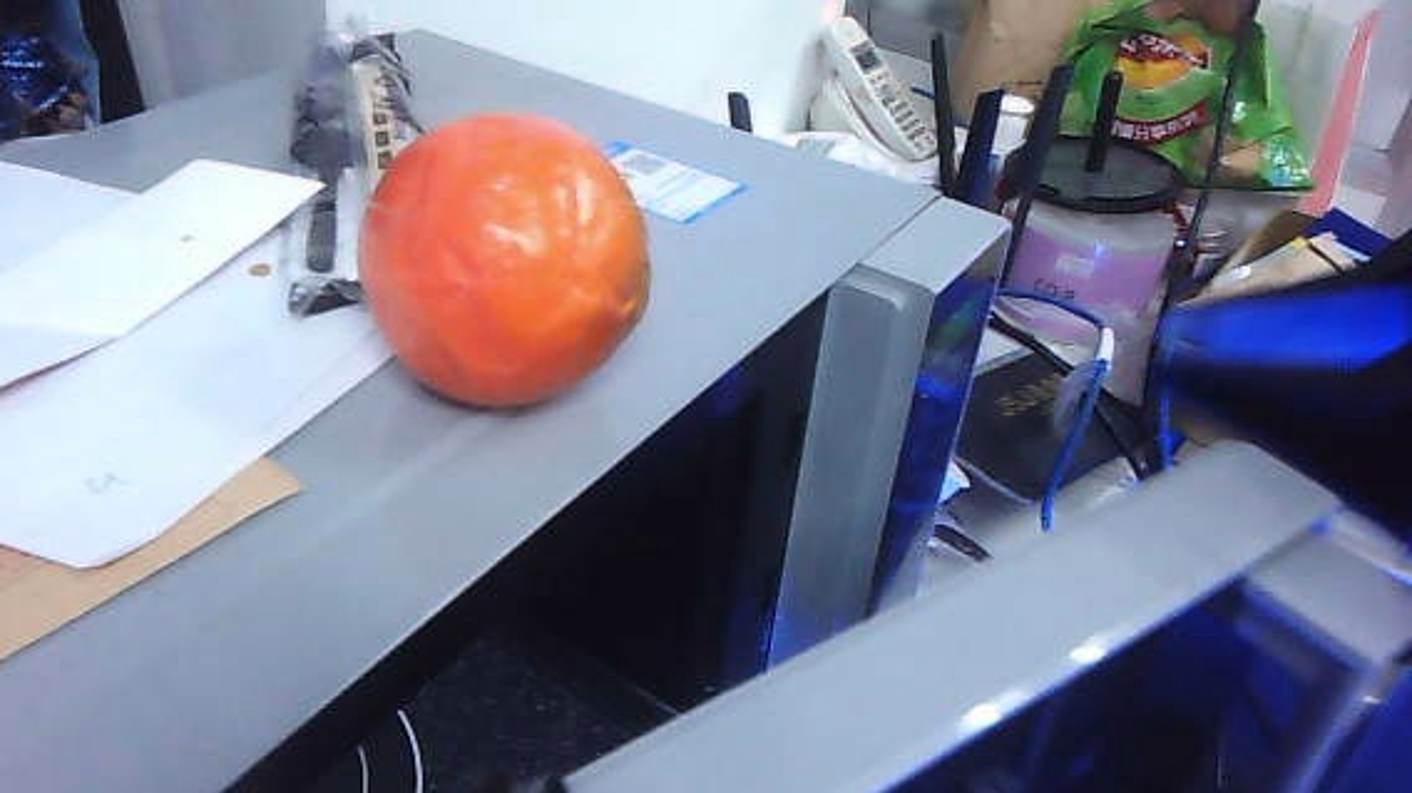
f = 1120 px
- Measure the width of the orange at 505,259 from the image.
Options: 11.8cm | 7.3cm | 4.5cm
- 7.3cm
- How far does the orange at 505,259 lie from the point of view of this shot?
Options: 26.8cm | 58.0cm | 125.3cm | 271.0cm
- 26.8cm
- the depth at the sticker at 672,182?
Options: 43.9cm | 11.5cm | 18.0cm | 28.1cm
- 43.9cm
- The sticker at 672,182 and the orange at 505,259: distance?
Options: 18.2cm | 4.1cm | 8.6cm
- 18.2cm
